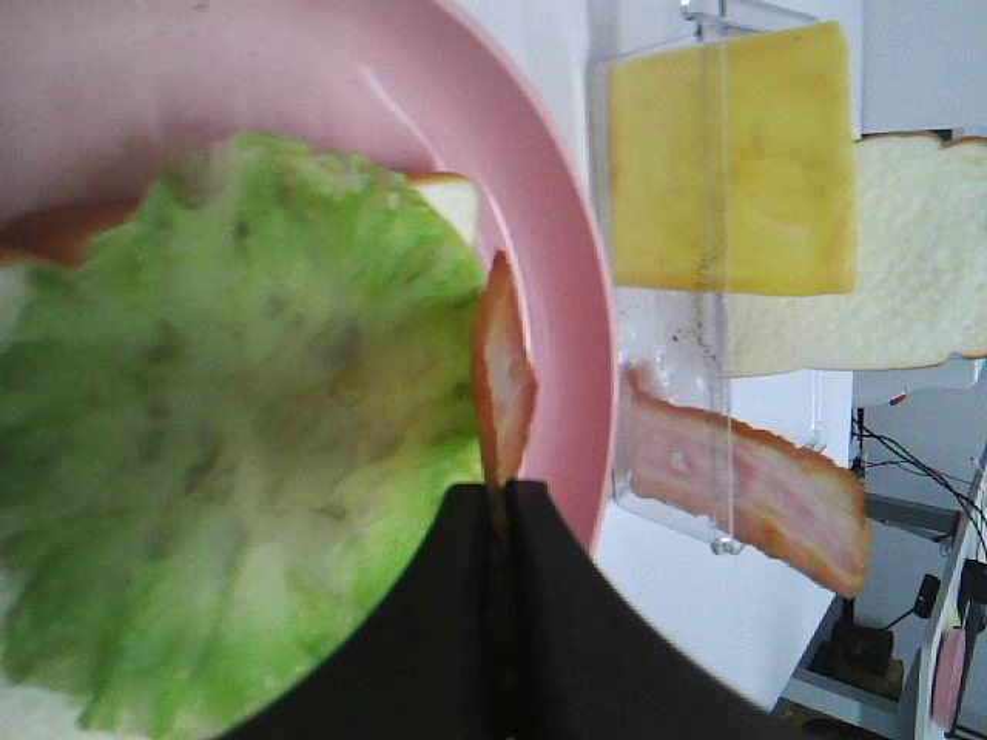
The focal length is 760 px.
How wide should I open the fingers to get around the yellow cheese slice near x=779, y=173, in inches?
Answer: 3.1 in
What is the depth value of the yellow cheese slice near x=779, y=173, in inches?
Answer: 9.3 in
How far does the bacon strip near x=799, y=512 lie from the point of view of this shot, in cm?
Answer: 25.2 cm
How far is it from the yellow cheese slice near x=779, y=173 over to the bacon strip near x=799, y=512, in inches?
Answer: 4.3 in
